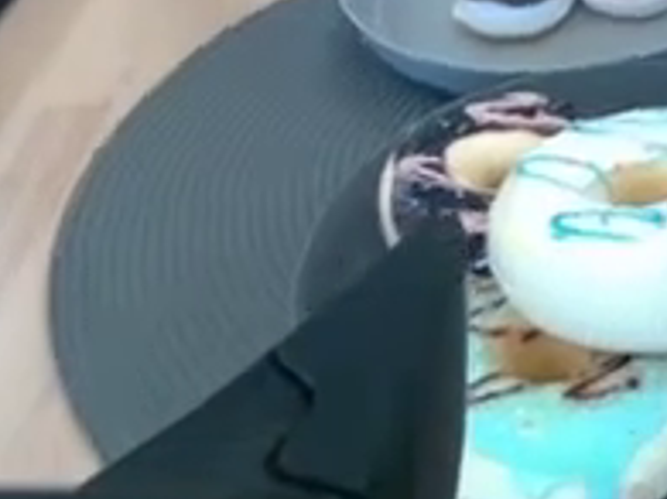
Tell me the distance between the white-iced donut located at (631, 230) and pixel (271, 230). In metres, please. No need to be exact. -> My estimate is 0.17 metres.
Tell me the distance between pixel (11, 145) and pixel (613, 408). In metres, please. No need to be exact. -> My estimate is 0.31 metres.
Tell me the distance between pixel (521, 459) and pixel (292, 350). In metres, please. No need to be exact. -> My estimate is 0.19 metres.
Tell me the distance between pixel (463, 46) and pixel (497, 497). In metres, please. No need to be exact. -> My estimate is 0.25 metres.
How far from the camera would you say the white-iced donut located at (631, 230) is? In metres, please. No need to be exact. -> Depth: 0.26 metres.
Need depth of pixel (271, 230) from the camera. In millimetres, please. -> 397 millimetres from the camera.
